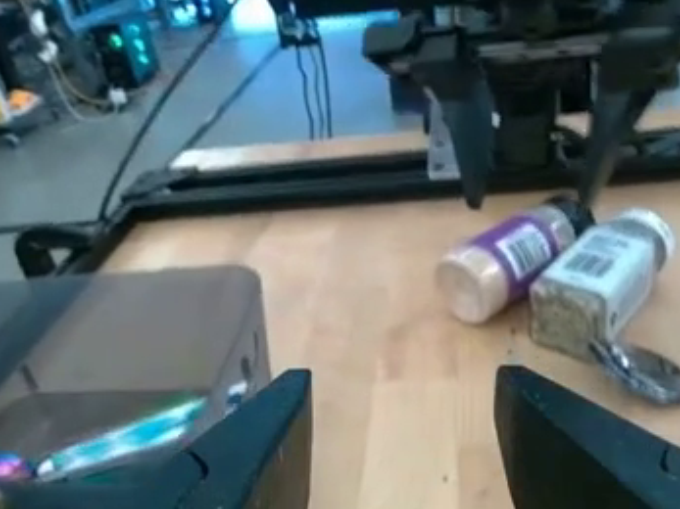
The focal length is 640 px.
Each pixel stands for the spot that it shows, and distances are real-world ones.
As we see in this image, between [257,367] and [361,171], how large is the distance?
317 mm

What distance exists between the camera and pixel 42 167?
3.54 m

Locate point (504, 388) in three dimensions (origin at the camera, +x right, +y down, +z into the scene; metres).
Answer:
(0.026, 0.021, 0.100)

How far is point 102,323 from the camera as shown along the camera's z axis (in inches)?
14.46

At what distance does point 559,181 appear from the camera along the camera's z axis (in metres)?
0.53

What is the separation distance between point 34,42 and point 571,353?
181.07 inches

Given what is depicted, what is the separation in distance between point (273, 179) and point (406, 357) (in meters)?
0.29

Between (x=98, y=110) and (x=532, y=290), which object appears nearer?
(x=532, y=290)

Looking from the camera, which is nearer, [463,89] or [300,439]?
[300,439]

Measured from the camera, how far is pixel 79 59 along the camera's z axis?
4.27 meters

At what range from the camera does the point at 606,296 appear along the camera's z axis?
0.34 meters

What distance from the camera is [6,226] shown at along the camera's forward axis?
114.02 inches

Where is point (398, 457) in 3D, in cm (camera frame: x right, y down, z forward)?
(2.9, 10.2, 31.5)

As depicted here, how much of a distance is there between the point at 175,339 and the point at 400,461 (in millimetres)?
146

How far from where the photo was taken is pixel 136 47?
14.817 ft

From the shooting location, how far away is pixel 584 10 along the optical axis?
290 mm

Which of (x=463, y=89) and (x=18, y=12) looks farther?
(x=18, y=12)
